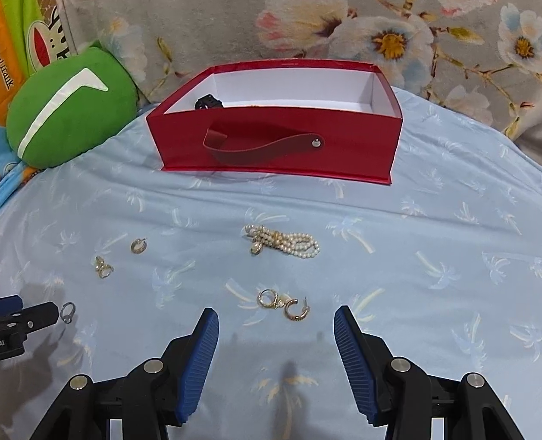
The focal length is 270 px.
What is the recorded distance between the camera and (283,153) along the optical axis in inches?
12.02

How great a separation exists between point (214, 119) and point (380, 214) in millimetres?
221

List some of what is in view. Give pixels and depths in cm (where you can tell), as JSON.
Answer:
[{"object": "open red box", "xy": [274, 130], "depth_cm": 30.0}, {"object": "coiled pearl strand", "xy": [283, 241]}]

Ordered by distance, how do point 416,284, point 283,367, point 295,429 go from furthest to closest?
point 416,284
point 283,367
point 295,429

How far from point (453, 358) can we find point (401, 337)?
0.050m

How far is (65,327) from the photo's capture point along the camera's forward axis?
7.04 inches

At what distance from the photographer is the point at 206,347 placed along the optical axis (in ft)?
0.313

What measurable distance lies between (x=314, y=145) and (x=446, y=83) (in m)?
0.396

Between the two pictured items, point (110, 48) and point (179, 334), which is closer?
point (179, 334)

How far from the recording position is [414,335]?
16.8 cm

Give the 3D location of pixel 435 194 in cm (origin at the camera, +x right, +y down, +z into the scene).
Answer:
(21.6, -3.9, 30.5)

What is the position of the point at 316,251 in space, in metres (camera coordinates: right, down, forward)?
(0.041, 0.028, 0.237)

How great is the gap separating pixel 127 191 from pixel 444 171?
18.47 inches

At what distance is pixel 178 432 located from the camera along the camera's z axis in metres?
0.124

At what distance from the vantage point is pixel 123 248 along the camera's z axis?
255 millimetres

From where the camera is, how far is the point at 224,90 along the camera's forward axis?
20.04 inches

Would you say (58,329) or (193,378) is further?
(58,329)

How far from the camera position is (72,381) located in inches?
2.19
